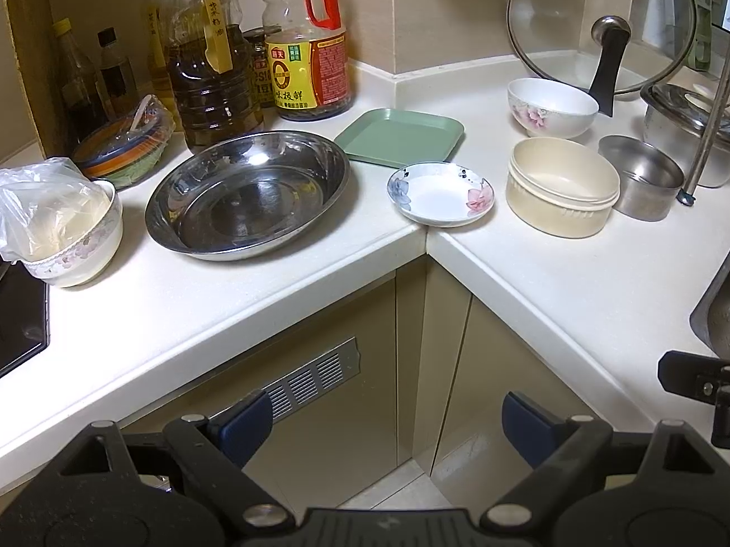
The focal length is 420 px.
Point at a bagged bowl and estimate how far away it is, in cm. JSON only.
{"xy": [57, 229], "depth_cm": 29.1}
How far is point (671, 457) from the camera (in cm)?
7.6
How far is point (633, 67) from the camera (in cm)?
60.5
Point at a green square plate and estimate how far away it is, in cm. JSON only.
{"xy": [399, 137], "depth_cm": 49.2}
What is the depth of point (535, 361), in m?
0.36
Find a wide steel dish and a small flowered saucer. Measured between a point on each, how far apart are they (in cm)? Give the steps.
Wide steel dish: at (247, 195), depth ≈ 39.7 cm
Small flowered saucer: at (441, 201), depth ≈ 39.8 cm
Gap across the image ≈ 19.3 cm
Depth gap = 39.8 - 39.7 = 0.1 cm
Straight-line distance = √(gap across the image² + depth gap²) = √(19.3² + 0.1²) = 19.3 cm
